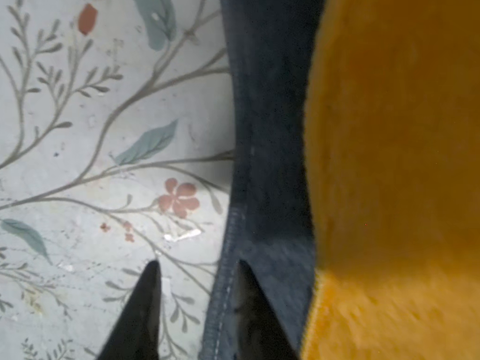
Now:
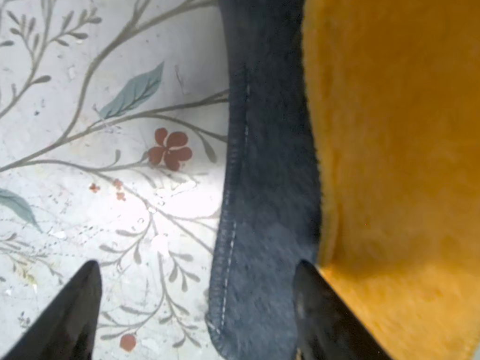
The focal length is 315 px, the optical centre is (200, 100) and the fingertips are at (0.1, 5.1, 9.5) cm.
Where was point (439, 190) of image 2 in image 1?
[425, 263]
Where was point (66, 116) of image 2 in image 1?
[83, 160]
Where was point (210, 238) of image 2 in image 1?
[210, 284]
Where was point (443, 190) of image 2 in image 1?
[429, 264]
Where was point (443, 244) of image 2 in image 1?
[429, 315]
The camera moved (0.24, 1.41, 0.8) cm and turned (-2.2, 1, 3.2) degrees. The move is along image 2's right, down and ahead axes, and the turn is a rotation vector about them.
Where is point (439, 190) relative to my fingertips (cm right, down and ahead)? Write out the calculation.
In image 1: (425, 263)
Lens distortion: small, but non-square pixels can throw off triangulation
Estimated depth: about 9.2 cm
Right of the camera: about 7.0 cm
Down from the camera: about 2.4 cm
From the fingertips = (right, down, depth) - fingertips = (7.0, 2.4, 9.2) - (0.1, 5.1, 9.5) = (6.9, -2.7, -0.3) cm
Would the fingertips close on that exact spot? no
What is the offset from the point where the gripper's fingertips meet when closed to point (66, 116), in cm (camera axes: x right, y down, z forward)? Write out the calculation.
In image 1: (83, 160)
Lens distortion: small
With the camera's turn undone = (83, 160) rotated by (2.2, -1, -3.2) degrees = (81, 154)
Shift in y = 154 - 116 = 38 px
Pixels from centre = 154 - 100 = 54 px
Depth = (focal length * move down - pixels from centre * move ahead) / shift = (315 * 1.41 - 54 * 0.8) / 38 = (444.15 - 43.2) / 38 = 400.95 / 38 = 10.6 cm
Right of the camera = (x - centre x) * depth / focal length = (66 - 200) * 10.6 / 315 = -4.5 cm
Down from the camera = (y - centre y) * depth / focal length = (116 - 100) * 10.6 / 315 = 0.5 cm
From the fingertips = (right, down, depth) - fingertips = (-4.5, 0.5, 10.6) - (0.1, 5.1, 9.5) = (-4.6, -4.6, 1.1) cm
Would the fingertips close on that exact spot? no
